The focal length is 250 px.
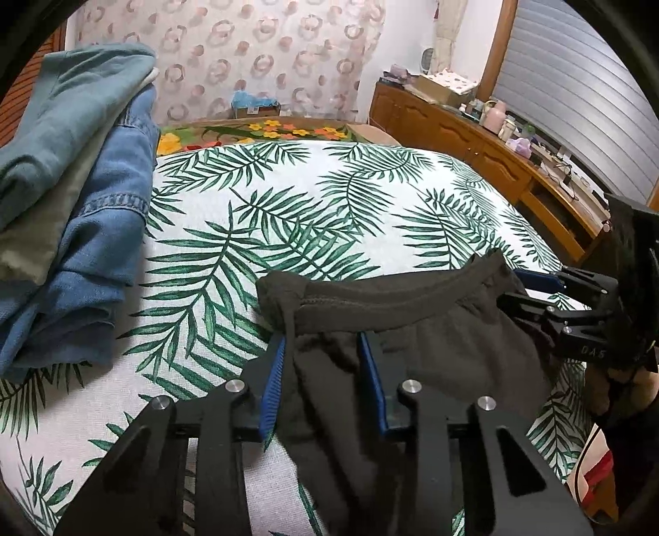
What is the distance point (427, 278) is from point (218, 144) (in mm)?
963

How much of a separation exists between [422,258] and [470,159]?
1451mm

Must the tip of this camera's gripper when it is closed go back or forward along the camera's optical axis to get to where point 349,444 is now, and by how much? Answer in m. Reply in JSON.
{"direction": "back", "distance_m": 0.038}

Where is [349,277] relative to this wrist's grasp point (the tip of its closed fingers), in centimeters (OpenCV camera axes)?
(1.8, -3.5, 3.8)

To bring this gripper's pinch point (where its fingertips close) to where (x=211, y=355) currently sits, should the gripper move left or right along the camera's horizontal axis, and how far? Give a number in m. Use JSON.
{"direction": "left", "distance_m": 0.057}

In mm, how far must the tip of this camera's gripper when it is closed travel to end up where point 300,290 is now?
31

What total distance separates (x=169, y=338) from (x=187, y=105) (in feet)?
6.315

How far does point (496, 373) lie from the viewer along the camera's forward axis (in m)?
0.118

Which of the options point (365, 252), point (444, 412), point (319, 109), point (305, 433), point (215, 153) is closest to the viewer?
point (444, 412)

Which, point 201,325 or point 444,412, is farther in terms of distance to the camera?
point 201,325

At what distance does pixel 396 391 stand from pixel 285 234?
0.140 m

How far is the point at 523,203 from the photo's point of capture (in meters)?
0.984

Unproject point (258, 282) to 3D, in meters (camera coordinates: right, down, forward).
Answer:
(-0.036, 0.003, 0.138)

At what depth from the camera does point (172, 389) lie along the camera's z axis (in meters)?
0.102

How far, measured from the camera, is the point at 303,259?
0.564 ft

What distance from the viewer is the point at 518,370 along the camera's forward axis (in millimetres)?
118

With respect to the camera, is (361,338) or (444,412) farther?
(361,338)

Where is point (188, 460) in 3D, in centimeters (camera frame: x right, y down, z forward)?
(-6.1, 8.2, 8.0)

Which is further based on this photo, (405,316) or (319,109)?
(319,109)

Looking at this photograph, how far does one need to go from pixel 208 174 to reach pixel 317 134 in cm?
97.9

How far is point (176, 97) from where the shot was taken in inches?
47.90

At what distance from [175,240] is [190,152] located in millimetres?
154

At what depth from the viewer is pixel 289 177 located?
0.773 feet

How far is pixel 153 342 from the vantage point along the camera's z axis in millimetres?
115

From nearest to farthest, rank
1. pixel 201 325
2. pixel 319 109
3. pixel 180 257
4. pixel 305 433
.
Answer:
1. pixel 305 433
2. pixel 201 325
3. pixel 180 257
4. pixel 319 109

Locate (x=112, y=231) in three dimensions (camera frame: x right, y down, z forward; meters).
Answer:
(-0.097, -0.021, 0.086)

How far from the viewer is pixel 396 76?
148.8 cm
